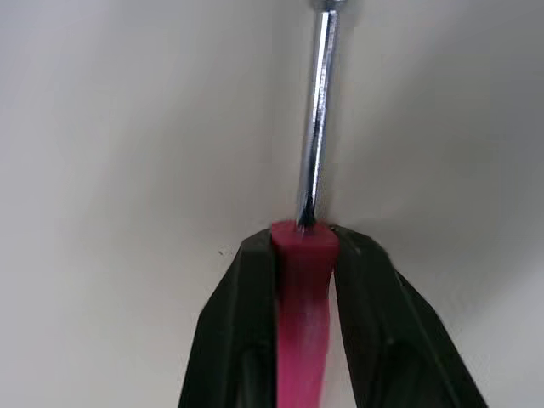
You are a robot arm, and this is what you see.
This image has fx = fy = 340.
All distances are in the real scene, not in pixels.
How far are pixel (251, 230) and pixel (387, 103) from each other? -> 50 millimeters
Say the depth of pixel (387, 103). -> 83 millimeters
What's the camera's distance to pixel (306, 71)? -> 82 millimeters
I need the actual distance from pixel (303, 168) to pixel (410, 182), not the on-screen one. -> 29 millimeters
